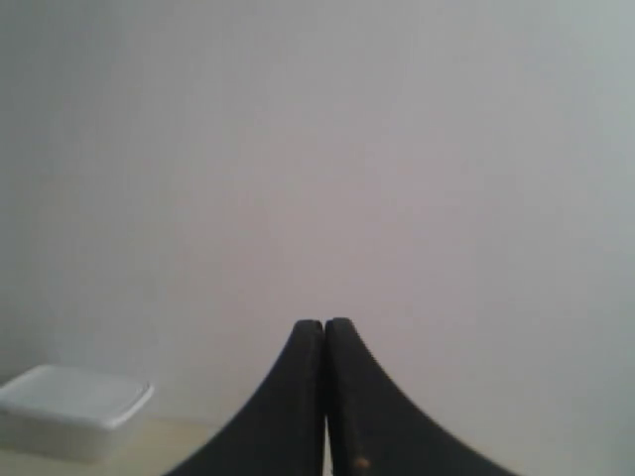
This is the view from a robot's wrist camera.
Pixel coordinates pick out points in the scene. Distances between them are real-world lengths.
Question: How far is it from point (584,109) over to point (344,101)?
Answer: 30 cm

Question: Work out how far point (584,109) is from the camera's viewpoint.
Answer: 62 cm

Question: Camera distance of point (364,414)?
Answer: 8 cm

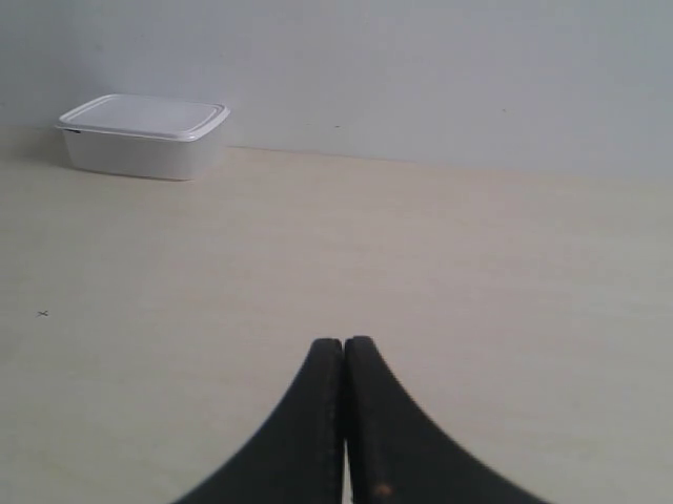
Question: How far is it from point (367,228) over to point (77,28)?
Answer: 46 cm

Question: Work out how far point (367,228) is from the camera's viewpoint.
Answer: 55 cm

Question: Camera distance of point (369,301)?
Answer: 44 cm

